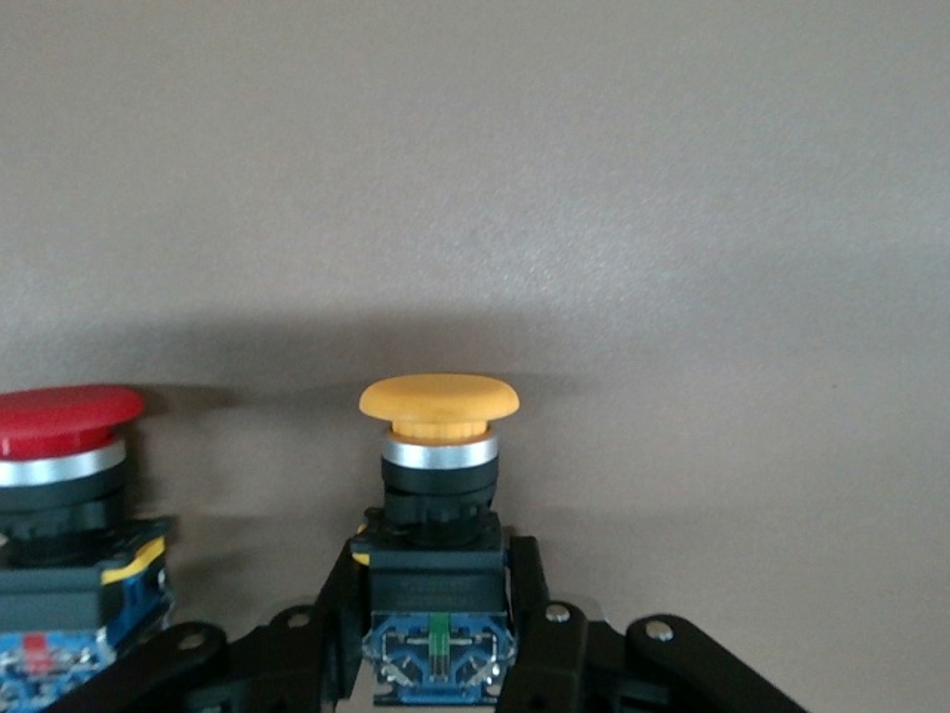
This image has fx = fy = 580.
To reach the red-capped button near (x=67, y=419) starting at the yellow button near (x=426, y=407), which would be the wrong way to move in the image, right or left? right
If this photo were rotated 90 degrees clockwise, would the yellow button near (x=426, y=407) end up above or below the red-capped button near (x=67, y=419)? below
